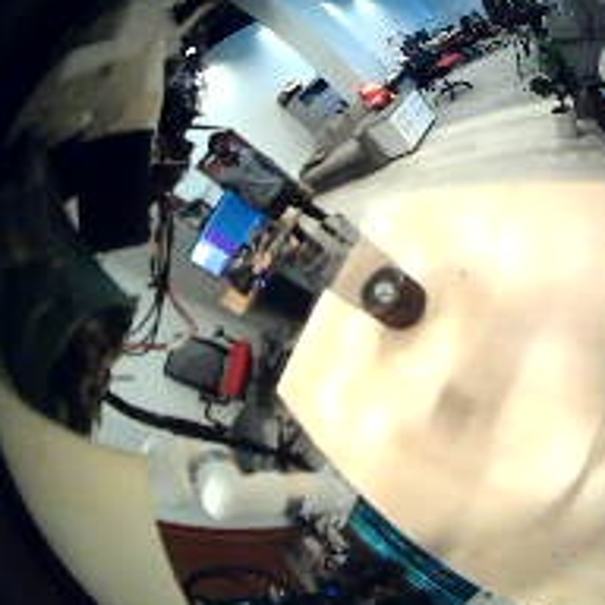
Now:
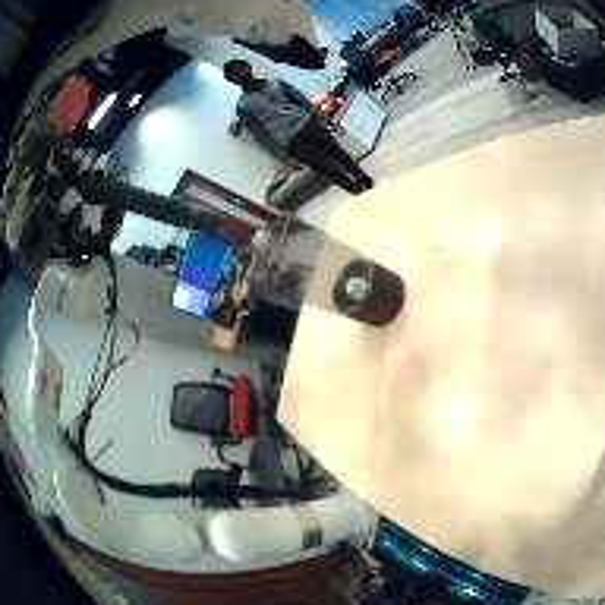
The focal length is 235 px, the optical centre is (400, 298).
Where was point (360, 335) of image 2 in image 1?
[377, 334]
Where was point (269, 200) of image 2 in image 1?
[303, 176]
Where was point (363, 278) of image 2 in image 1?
[392, 285]
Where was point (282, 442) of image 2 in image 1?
[267, 412]
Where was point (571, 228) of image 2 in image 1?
[589, 284]
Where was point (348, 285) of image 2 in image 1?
[377, 287]
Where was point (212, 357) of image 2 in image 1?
[218, 317]
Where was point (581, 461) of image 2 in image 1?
[548, 489]
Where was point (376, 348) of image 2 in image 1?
[389, 349]
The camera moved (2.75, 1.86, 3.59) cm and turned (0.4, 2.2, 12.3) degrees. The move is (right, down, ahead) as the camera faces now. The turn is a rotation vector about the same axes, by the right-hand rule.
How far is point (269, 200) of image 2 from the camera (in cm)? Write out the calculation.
In image 1: (303, 176)
Lens distortion: too large to triangulate
Estimated depth ≈ 344.5 cm
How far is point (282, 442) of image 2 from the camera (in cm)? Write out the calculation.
In image 1: (267, 412)
Lens distortion: too large to triangulate
Estimated depth ≈ 181.1 cm
